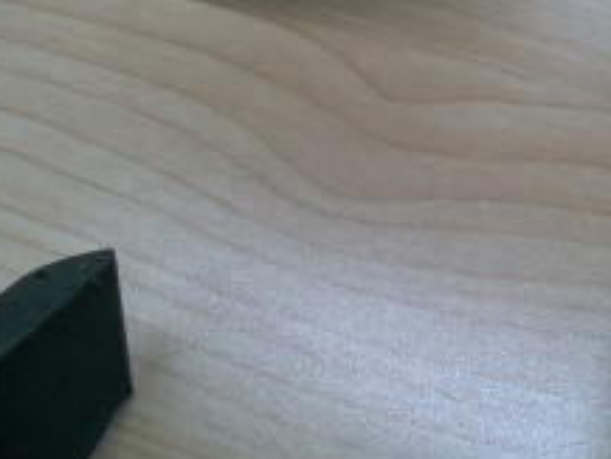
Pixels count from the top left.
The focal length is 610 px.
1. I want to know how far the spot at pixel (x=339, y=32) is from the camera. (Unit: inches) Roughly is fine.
The camera is 5 in from the spot at pixel (x=339, y=32).
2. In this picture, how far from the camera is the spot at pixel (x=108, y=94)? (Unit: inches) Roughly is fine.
Somewhere near 5 in.
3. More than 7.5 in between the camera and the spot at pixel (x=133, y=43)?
no
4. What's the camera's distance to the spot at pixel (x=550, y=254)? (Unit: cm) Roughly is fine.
Roughly 11 cm from the viewpoint.
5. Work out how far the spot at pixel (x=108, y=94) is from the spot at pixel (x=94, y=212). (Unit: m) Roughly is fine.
Roughly 0.03 m.
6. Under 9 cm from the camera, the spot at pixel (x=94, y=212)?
no
